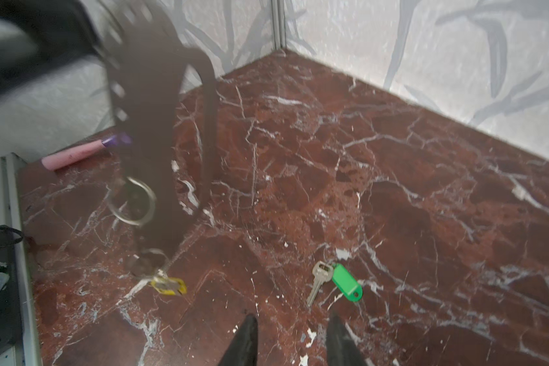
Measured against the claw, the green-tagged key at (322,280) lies right.
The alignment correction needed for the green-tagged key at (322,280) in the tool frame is 4cm to the right and 12cm down.
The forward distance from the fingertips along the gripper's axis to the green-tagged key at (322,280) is 14cm.
